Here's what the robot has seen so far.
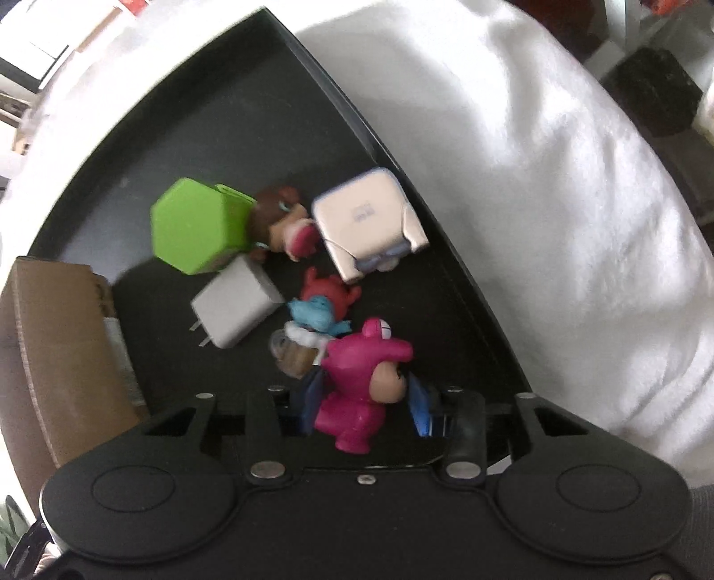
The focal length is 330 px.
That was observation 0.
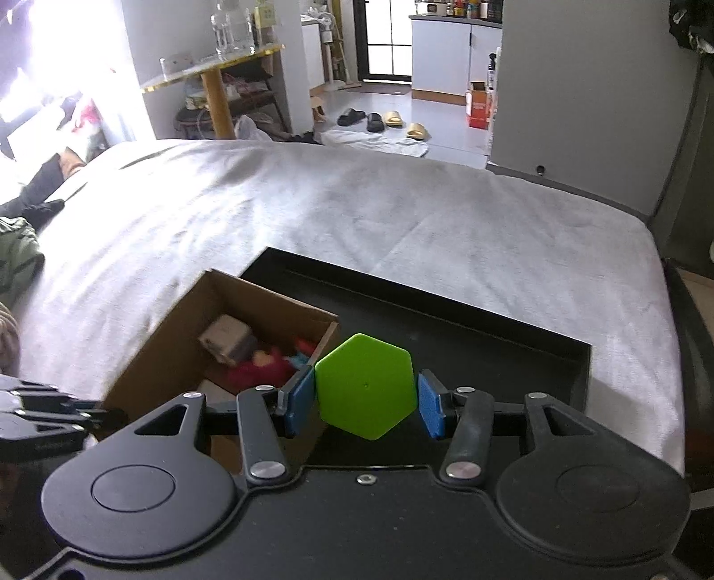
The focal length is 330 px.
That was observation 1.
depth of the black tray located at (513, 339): 33 centimeters
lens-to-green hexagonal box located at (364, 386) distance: 13 centimeters
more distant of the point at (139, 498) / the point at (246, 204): the point at (246, 204)
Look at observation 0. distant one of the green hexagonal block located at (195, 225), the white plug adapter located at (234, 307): the white plug adapter
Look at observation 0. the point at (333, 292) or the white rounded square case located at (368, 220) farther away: the point at (333, 292)
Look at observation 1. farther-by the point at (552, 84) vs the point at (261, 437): 95 centimeters
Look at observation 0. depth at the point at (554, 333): 15 centimeters
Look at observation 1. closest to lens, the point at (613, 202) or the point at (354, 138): the point at (613, 202)
